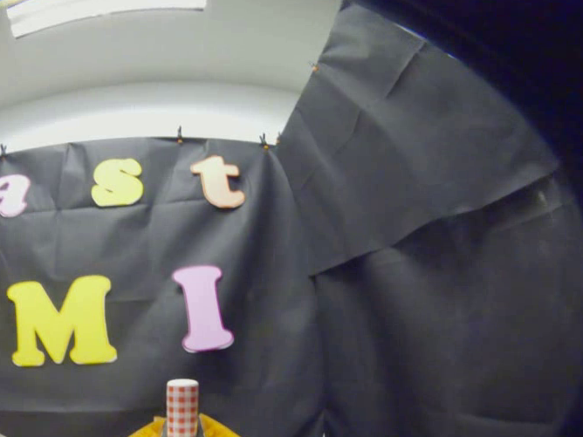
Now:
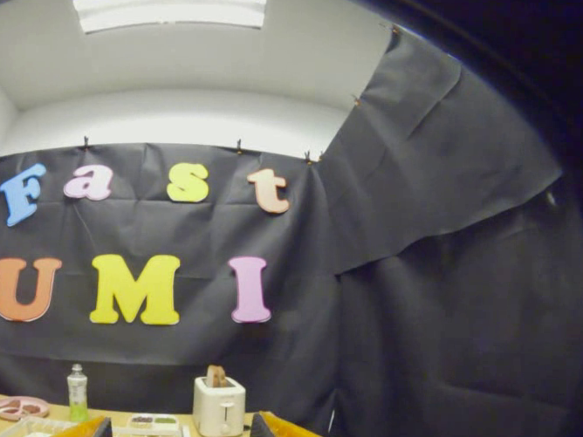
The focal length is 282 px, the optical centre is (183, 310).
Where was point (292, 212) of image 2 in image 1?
[249, 205]
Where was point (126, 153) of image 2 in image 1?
[45, 156]
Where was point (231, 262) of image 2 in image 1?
[176, 276]
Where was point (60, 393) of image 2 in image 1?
out of view
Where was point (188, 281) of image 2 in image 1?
[123, 305]
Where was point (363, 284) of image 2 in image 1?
[348, 286]
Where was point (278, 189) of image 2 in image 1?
[230, 179]
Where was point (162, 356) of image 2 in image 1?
[102, 401]
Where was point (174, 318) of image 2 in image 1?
[110, 354]
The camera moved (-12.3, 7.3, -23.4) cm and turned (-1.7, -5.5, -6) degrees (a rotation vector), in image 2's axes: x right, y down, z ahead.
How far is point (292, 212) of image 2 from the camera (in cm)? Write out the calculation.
Match in image 1: (249, 205)
Lens distortion: too large to triangulate
Depth ≈ 118.4 cm
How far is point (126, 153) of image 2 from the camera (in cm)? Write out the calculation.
Match in image 1: (45, 156)
Lens distortion: too large to triangulate
Depth ≈ 117.0 cm
